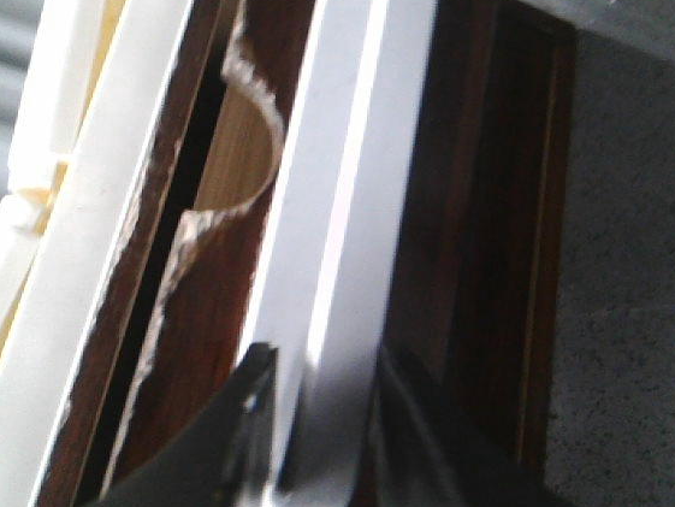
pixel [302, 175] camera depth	5.9 in
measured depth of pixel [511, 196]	11.8 in
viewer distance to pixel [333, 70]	6.2 in
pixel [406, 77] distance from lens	5.1 in
